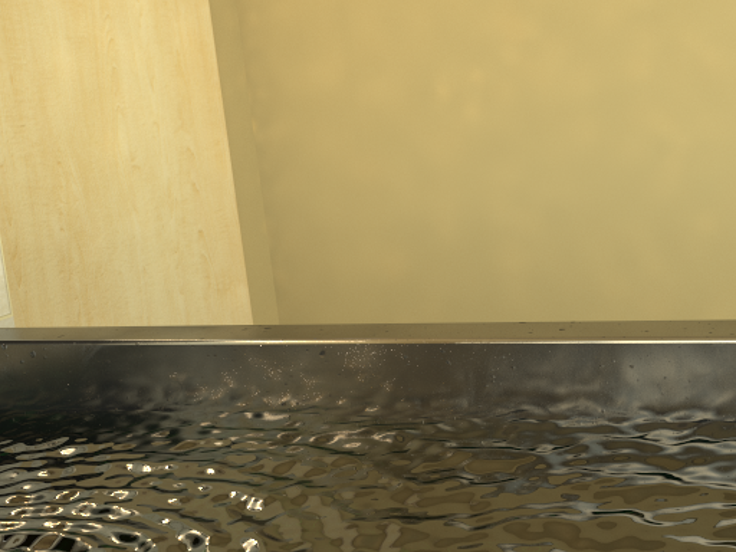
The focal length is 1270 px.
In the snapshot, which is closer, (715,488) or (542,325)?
(715,488)

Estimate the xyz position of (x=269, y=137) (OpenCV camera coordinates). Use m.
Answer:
(-0.36, -0.51, 4.72)

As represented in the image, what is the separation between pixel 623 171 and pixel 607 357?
251 centimetres

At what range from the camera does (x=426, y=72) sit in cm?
436

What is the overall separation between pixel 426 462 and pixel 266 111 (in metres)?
3.22

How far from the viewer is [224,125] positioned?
4582 mm

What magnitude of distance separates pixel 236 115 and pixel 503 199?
105 cm

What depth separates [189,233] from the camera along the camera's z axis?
4398 mm

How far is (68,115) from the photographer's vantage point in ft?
12.8

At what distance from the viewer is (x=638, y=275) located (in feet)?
13.6

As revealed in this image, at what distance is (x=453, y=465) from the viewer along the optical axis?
5.30ft

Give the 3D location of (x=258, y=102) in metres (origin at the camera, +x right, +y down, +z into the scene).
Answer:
(-0.40, -0.64, 4.71)

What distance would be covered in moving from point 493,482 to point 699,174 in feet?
8.71

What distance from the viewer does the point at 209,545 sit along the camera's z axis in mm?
1456

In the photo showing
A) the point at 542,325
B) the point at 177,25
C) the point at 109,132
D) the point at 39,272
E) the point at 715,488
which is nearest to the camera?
the point at 715,488

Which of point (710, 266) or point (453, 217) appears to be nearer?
point (710, 266)

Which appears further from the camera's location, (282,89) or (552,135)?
(282,89)

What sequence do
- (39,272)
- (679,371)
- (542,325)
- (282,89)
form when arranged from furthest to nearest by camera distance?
(282,89) → (39,272) → (542,325) → (679,371)

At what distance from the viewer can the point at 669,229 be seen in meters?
4.05

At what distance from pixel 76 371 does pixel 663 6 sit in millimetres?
2467

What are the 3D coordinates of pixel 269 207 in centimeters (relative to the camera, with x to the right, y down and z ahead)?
(-36, -26, 479)

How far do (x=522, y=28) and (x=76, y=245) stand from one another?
1.57 m

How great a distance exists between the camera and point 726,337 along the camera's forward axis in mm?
1588
